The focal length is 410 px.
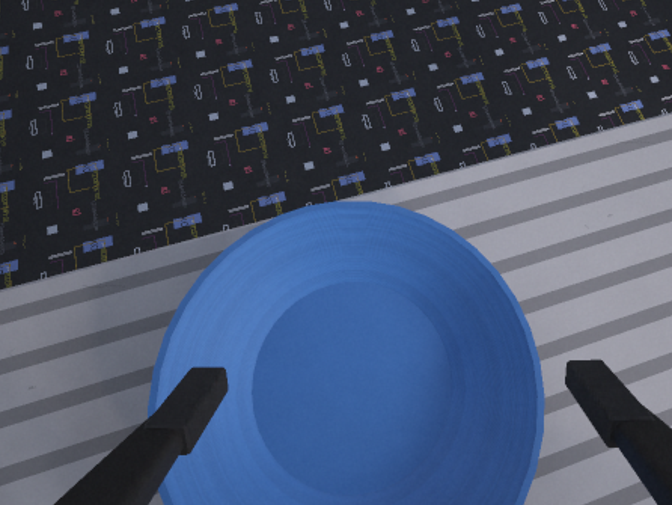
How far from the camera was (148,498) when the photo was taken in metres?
0.088

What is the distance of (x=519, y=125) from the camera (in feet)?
3.099

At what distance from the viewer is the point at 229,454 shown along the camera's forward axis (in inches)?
7.27

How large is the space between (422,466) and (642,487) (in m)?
0.100

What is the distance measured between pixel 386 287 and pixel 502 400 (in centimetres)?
7.1

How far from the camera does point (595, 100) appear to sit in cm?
94.7

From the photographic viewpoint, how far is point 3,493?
0.198 metres

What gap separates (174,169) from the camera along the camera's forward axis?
0.976 metres

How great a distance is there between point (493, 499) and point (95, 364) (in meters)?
0.182

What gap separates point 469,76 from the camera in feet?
3.236

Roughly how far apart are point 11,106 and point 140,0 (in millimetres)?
400

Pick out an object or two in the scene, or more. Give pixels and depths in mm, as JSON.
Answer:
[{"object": "plate", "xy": [353, 403], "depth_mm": 191}]

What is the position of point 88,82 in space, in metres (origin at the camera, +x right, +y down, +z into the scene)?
(-0.580, -0.413, 1.047)

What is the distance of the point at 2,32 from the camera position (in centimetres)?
109.7

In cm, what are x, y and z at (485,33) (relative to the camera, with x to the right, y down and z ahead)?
(40.3, -58.1, 101.4)
